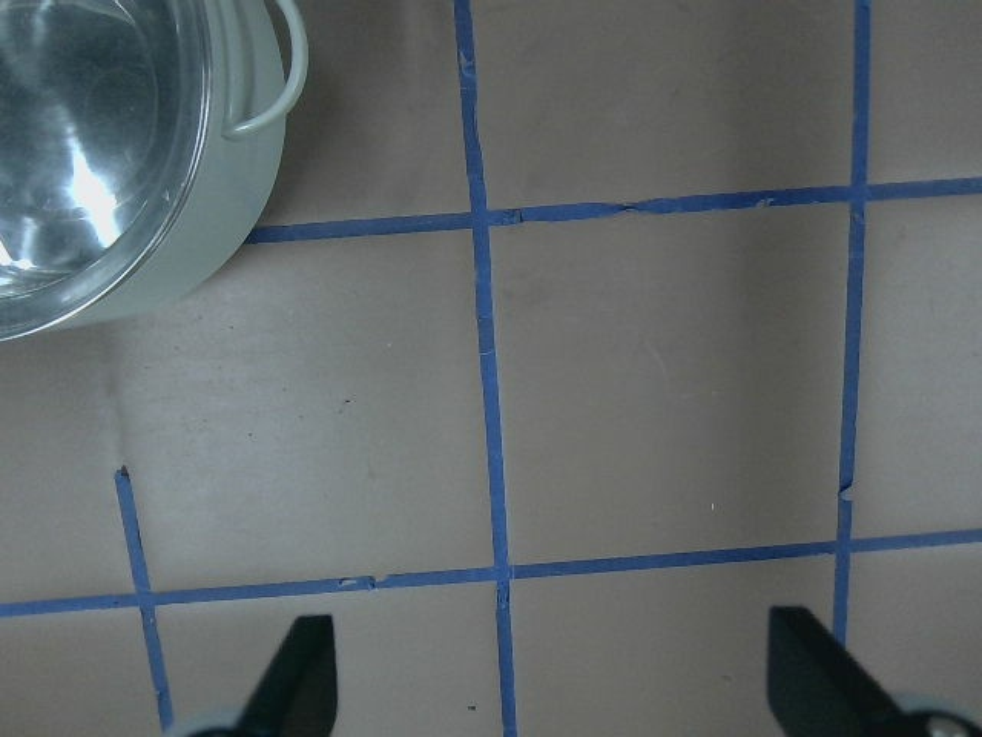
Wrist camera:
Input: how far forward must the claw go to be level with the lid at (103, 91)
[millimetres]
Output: I'd say 239 mm.
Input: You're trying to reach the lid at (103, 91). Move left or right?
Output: That's left.
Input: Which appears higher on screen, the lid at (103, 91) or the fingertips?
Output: In the picture, the lid at (103, 91) appears higher than the fingertips.
